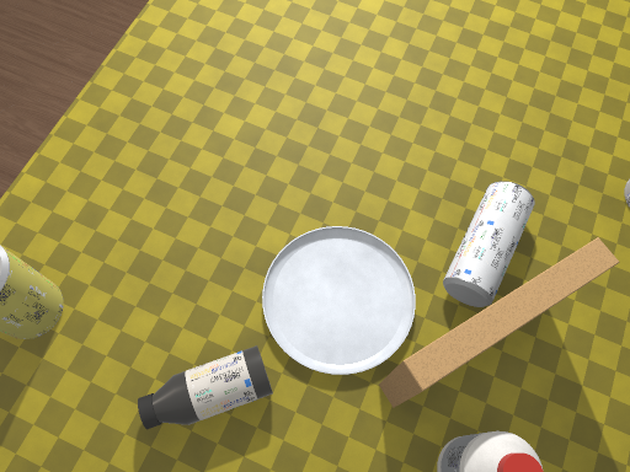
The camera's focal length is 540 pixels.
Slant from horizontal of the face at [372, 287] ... 0 degrees
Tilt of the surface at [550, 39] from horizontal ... 0 degrees
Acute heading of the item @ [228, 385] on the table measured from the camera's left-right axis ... 20 degrees
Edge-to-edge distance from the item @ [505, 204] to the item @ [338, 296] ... 30 millimetres
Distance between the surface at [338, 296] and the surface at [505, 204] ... 200 millimetres
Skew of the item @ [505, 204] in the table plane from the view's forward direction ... 26 degrees
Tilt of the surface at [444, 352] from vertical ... 90 degrees
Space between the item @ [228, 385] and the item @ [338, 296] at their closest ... 19 millimetres
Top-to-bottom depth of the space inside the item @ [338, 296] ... 9 millimetres
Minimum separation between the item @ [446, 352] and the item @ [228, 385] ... 106 millimetres
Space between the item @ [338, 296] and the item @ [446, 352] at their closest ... 16 millimetres
